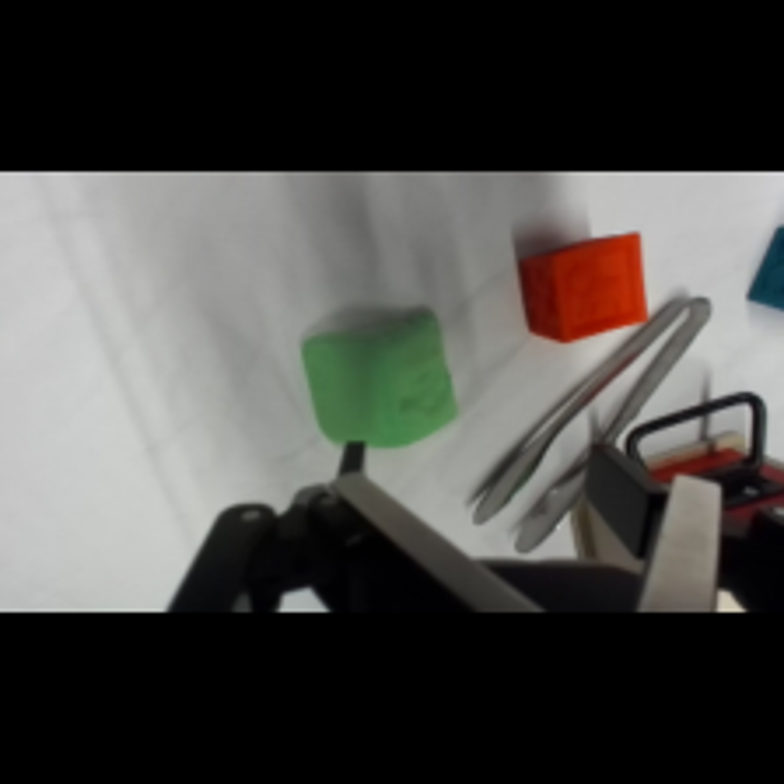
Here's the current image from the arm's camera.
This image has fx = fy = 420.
Is the green triangle @ column 379, row 376 too wide for the robot's fingers, which open to 60 mm? Answer yes or no.
yes
When the green triangle @ column 379, row 376 is moved to the red block @ column 582, row 285, does it go right or left in the photo?
right
